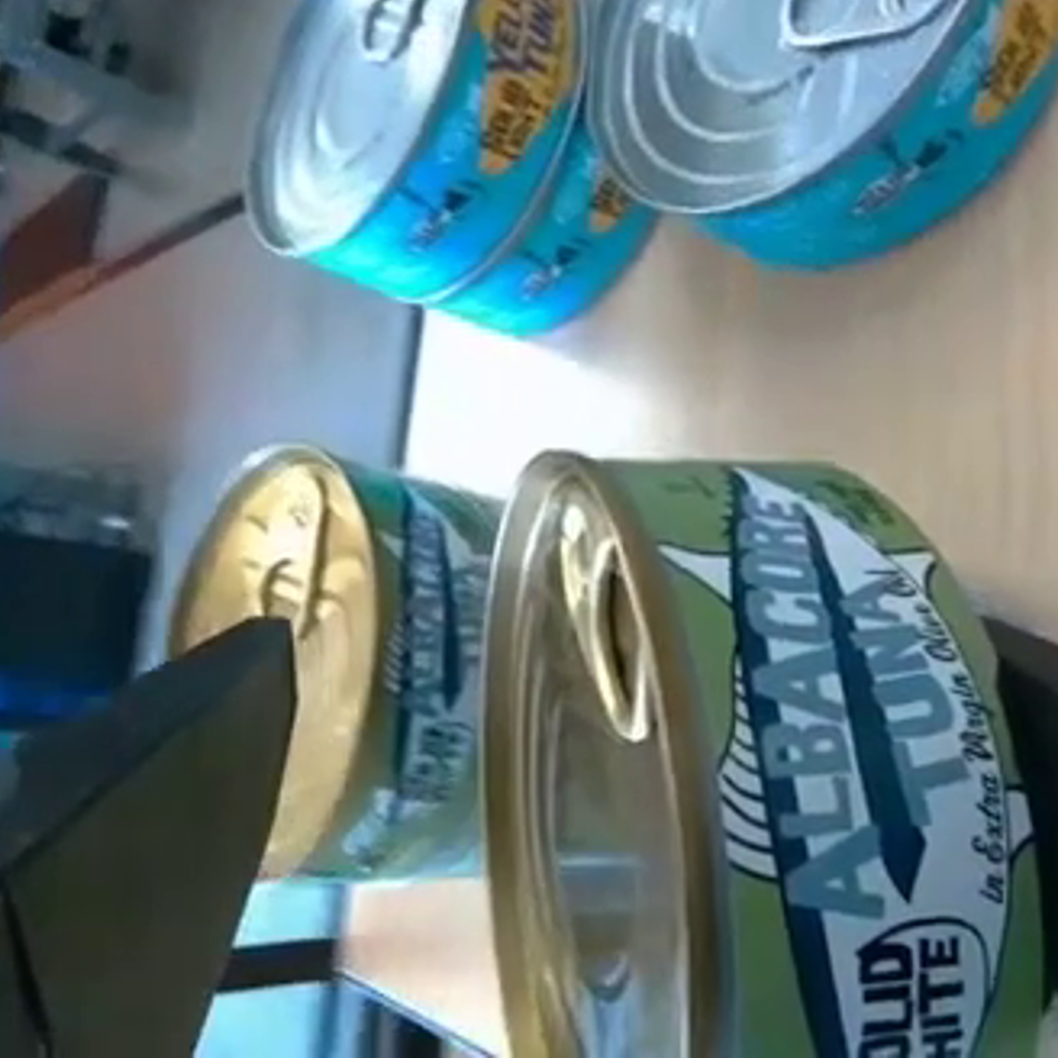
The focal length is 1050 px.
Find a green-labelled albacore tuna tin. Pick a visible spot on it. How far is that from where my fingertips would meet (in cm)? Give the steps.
Where the fingertips would meet: at (629, 670), depth ~ 11.0 cm
Green-labelled albacore tuna tin: at (343, 546), depth ~ 18.9 cm
Forward = object depth - fingertip depth = 18.9 - 11.0 = 7.9 cm
Right of the fingertips ~ -4.4 cm
Down from the fingertips ~ -0.8 cm
Total distance = sqrt(forward**2 + right**2 + down**2) = sqrt(7.9**2 + (-4.4)**2 + (-0.8)**2) = 9.1 cm
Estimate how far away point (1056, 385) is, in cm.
16.3
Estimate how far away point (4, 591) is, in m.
2.37
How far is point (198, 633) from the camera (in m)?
0.23
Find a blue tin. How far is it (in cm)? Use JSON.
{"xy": [430, 75], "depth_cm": 20.0}
